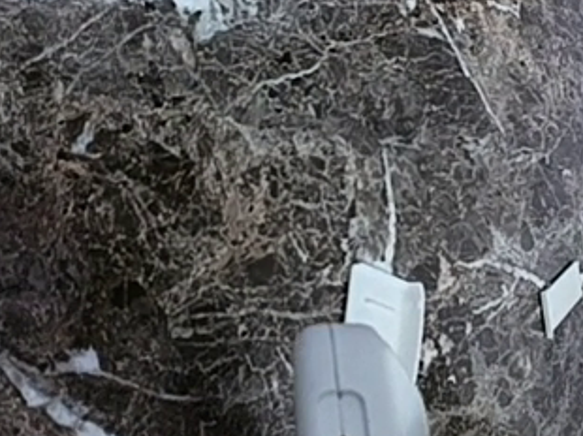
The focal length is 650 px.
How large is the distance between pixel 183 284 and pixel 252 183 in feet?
0.131

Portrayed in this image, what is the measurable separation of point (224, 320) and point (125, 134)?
5.9 centimetres

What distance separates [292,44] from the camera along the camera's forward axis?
0.704 feet

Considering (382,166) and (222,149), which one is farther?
(382,166)

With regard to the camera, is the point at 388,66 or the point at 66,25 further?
the point at 388,66

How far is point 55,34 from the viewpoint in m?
0.153

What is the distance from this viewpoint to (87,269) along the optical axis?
0.156 metres

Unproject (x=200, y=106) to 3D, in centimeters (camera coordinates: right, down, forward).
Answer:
(-2.7, -3.2, 18.5)

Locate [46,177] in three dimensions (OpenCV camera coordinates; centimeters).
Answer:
(-6.0, -0.9, 15.0)

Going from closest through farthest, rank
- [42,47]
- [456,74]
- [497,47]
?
[42,47], [456,74], [497,47]

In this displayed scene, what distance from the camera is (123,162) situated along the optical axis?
6.51 inches

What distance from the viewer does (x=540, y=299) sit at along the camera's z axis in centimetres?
32.8

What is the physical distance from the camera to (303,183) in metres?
0.212

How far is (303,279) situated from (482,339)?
4.56 inches

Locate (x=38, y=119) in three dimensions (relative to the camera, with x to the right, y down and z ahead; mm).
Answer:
(-62, -23, 149)

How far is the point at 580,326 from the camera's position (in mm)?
369

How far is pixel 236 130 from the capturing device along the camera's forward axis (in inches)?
7.63

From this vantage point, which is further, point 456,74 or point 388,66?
point 456,74

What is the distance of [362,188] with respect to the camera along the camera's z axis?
0.234 metres

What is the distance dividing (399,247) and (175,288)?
0.335ft

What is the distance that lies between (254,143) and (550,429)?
24.5 cm

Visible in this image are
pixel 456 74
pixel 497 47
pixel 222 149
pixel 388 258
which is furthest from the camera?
pixel 497 47

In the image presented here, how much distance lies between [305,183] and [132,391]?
0.090 m
